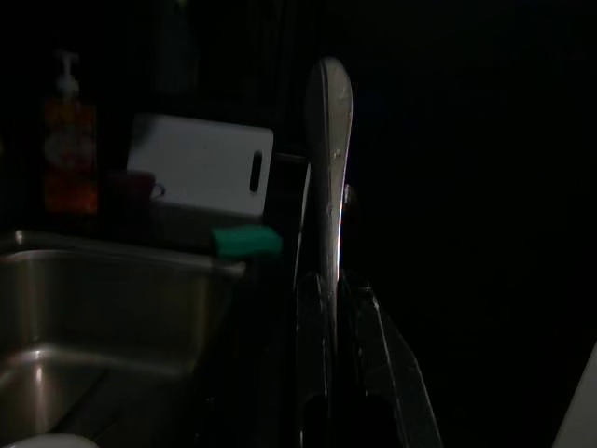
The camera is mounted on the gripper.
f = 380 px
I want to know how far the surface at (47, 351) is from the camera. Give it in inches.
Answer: It's roughly 19.2 inches from the lens.
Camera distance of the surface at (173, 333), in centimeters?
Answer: I'd say 50.3 centimeters.
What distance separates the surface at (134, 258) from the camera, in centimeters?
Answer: About 47.7 centimeters from the camera.
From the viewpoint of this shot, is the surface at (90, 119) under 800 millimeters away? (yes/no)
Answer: yes
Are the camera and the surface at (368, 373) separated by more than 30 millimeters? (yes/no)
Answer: yes
